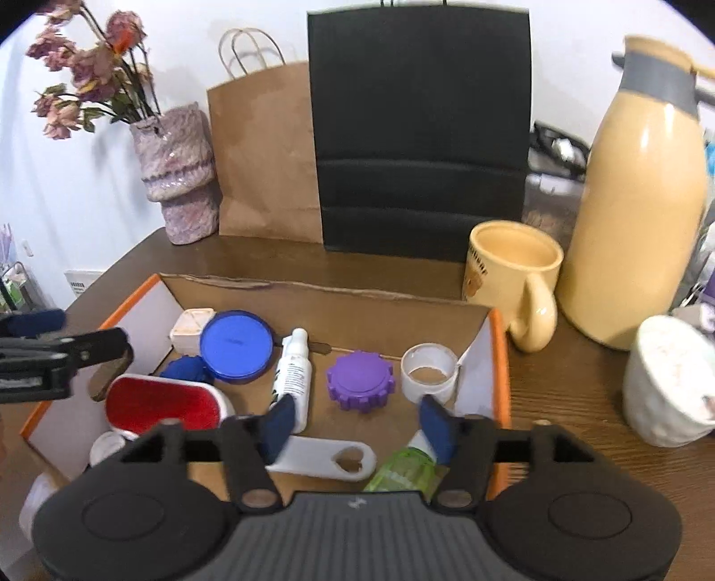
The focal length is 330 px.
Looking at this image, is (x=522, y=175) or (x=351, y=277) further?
(x=351, y=277)

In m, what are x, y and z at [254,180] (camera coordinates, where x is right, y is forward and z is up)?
(-0.158, 0.453, 0.215)

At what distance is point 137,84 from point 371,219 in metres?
0.451

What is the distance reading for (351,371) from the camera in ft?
0.851

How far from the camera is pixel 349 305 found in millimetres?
262

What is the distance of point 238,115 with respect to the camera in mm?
403

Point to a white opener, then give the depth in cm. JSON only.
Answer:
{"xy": [331, 458], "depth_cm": 20.2}

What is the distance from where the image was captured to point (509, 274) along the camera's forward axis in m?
0.265

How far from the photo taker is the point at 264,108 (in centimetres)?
38.4

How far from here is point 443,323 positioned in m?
0.246

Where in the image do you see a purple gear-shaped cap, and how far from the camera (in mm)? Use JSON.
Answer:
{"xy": [360, 380], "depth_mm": 252}

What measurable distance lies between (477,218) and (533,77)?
0.768 feet

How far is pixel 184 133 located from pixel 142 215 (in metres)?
0.347

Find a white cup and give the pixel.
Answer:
[670, 380]

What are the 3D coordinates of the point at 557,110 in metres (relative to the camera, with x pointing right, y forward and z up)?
(0.275, 0.328, 0.293)

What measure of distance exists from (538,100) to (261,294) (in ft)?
1.427

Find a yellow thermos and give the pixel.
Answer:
[635,201]

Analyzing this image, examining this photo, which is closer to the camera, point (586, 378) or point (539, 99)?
point (586, 378)

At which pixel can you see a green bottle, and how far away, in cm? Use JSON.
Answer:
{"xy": [405, 469], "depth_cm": 18.4}

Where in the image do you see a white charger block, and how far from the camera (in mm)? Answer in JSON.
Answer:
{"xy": [191, 329], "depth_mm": 288}

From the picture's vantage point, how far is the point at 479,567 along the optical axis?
3.8cm

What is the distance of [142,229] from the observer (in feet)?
2.207
